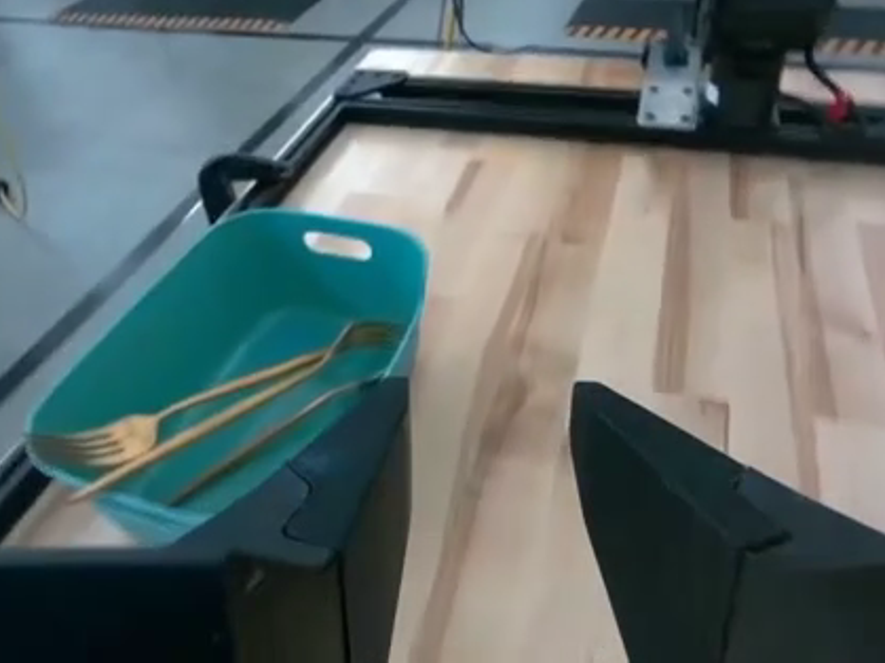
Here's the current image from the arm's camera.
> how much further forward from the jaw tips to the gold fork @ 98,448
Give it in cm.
about 18.4 cm
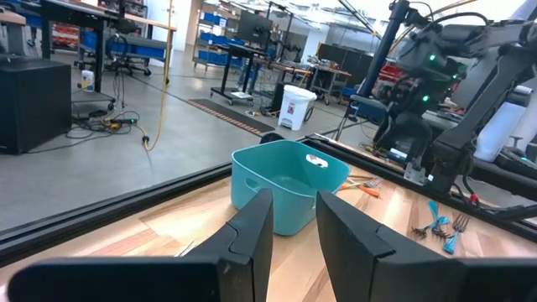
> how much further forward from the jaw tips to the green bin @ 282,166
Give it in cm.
about 41.4 cm
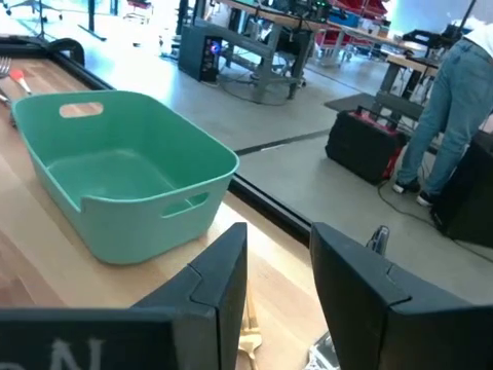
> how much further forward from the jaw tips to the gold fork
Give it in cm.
about 9.8 cm
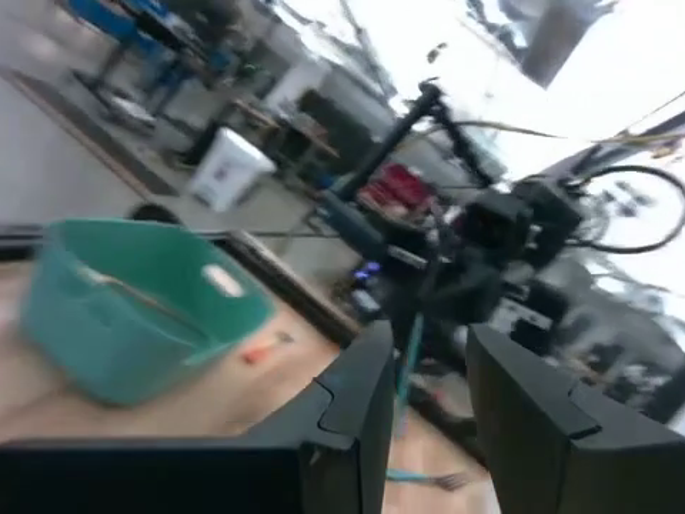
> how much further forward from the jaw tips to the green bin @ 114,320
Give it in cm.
about 17.8 cm
